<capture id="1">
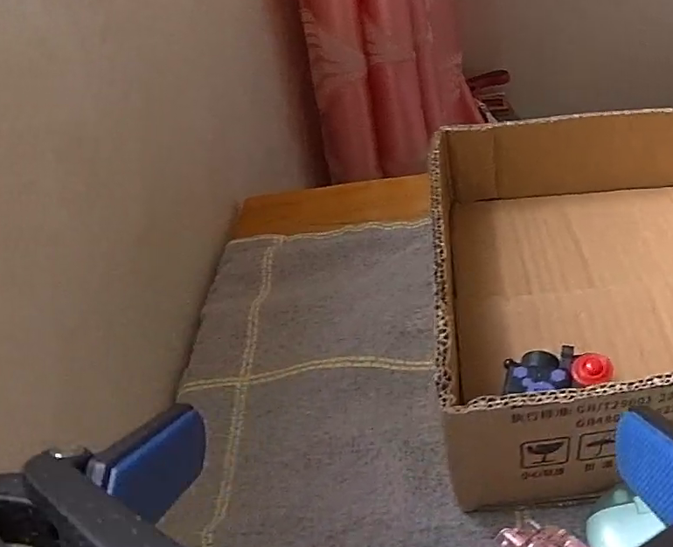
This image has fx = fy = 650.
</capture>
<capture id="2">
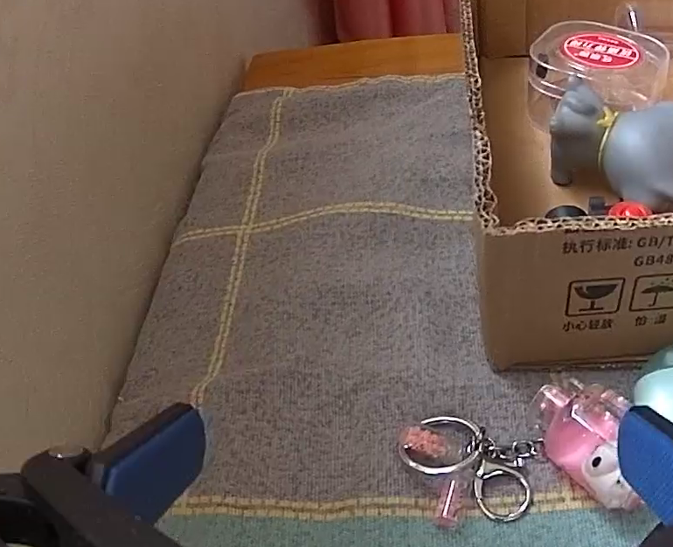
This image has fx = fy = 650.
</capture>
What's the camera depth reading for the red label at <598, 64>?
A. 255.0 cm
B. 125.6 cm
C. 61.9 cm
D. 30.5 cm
D.
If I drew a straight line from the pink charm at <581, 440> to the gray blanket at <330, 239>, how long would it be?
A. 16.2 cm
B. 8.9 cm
A.
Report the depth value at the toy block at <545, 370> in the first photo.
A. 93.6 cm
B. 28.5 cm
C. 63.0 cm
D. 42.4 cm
B.
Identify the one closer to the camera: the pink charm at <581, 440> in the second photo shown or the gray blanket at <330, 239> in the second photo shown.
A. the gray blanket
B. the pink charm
B.
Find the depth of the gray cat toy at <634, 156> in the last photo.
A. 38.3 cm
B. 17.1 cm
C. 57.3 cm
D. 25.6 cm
D.
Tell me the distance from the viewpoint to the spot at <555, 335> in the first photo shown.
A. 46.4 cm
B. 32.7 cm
B.
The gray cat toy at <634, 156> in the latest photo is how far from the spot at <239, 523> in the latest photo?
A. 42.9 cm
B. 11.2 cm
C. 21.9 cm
C.
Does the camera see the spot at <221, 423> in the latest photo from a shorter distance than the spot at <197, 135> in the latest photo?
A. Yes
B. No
A.
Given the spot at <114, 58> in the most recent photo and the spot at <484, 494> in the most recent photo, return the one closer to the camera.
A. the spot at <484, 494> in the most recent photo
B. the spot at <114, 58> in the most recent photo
A.
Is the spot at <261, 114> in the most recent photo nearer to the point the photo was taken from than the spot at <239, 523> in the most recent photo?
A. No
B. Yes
A.
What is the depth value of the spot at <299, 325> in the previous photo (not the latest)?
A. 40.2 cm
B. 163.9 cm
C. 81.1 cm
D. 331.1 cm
A.
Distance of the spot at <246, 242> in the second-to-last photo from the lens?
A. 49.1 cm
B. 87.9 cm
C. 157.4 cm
A.
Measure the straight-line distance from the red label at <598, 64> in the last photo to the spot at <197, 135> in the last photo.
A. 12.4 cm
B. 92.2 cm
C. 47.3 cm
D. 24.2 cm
D.
